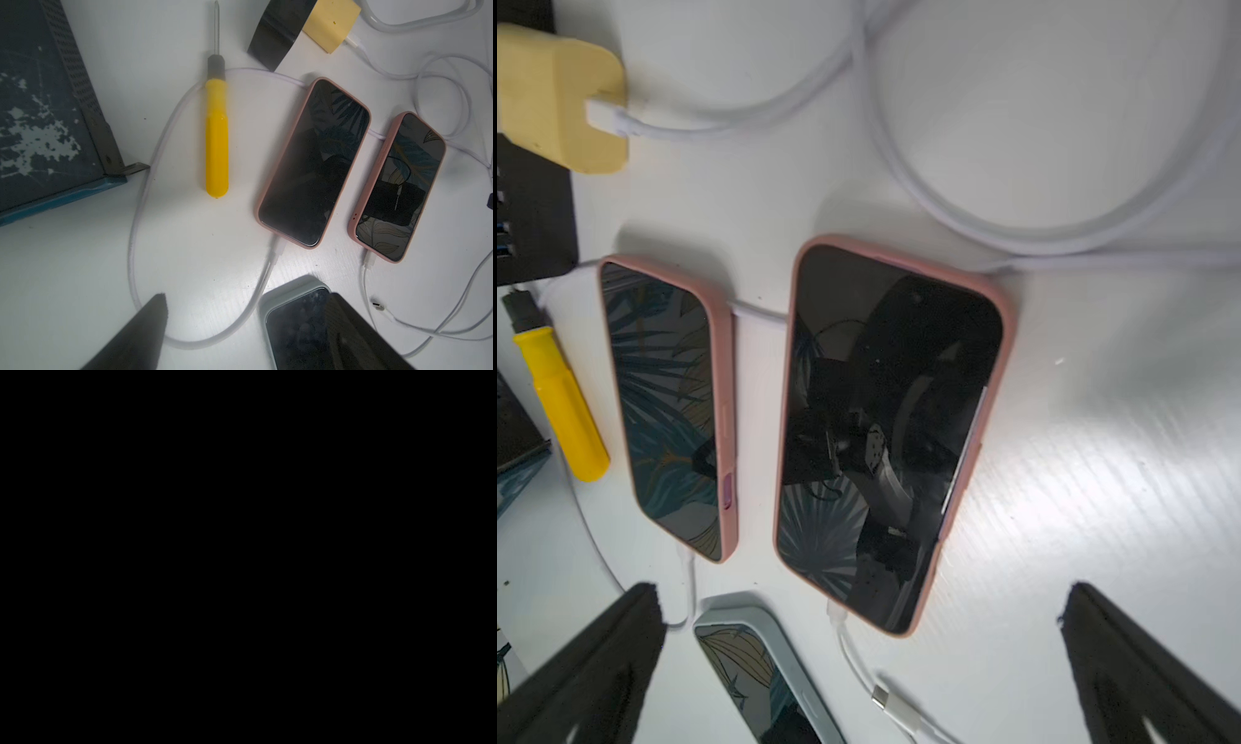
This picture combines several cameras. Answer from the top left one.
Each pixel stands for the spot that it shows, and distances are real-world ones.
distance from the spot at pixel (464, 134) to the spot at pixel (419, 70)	9.9 centimetres.
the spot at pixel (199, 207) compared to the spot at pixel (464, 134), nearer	The spot at pixel (199, 207).
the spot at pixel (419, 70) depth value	25.1 centimetres.
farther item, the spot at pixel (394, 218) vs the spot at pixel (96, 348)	The spot at pixel (394, 218).
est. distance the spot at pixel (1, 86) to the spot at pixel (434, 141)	37.5 centimetres.
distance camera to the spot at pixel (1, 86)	11.4 centimetres.
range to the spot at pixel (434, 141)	23.8 centimetres.
